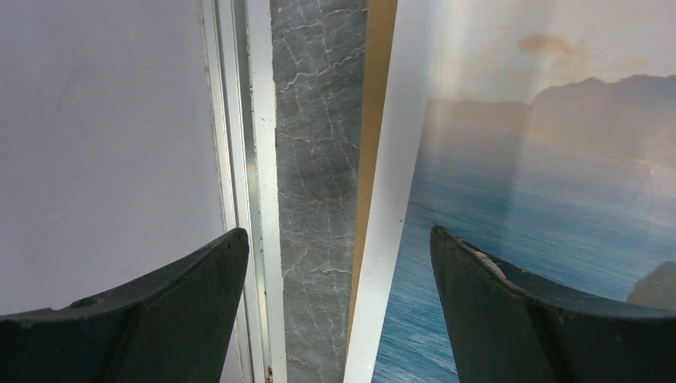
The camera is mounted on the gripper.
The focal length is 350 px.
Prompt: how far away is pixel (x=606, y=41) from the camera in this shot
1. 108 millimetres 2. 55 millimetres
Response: 1. 108 millimetres

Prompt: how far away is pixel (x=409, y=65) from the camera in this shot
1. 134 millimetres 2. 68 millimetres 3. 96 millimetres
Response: 1. 134 millimetres

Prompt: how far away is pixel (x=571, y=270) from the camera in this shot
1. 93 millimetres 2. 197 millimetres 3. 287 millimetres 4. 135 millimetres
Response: 4. 135 millimetres

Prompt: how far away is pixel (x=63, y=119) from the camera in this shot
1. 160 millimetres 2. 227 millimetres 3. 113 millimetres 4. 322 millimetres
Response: 1. 160 millimetres

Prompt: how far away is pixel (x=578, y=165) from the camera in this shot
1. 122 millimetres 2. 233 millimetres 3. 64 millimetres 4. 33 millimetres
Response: 1. 122 millimetres

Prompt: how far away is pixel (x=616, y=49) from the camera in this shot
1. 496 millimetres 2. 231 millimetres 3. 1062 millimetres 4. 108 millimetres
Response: 4. 108 millimetres

